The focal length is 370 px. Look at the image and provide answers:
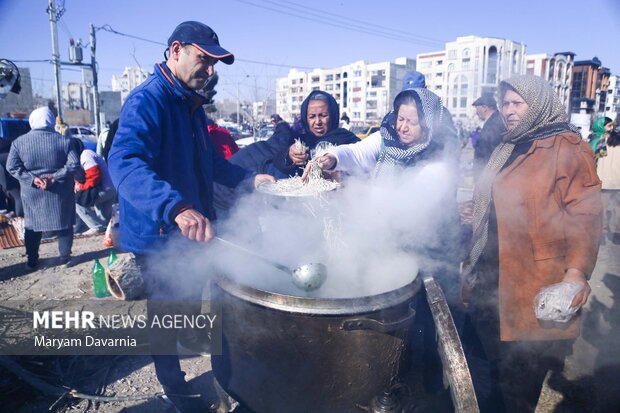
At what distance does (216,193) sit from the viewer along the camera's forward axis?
3.82 metres

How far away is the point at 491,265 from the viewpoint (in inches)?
92.7

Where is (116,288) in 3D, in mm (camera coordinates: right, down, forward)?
(-2237, 948, 4320)

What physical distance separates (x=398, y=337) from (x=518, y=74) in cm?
170

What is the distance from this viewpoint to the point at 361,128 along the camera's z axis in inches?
1062

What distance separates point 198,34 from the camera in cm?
225

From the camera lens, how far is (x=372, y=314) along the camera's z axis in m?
1.81

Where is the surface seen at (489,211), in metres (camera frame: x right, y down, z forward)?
(1.09, 0.03, 2.28)

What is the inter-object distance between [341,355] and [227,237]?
1406mm

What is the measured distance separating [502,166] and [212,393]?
266 centimetres

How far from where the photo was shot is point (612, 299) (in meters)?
4.55

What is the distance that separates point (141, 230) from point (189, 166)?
502 mm

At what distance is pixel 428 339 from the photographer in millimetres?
2504

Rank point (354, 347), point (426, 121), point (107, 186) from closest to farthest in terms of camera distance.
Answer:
point (354, 347) → point (426, 121) → point (107, 186)

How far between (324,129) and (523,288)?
7.81 ft

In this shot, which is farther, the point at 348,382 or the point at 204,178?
the point at 204,178

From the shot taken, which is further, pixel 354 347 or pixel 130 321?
pixel 130 321

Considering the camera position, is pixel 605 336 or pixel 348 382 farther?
pixel 605 336

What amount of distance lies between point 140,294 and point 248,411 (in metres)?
2.72

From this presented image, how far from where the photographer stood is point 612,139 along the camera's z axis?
259 inches

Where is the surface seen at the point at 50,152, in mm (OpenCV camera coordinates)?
(-3480, -724, 5012)

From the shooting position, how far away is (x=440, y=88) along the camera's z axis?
228ft

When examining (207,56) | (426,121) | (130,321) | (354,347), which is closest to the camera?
(354,347)
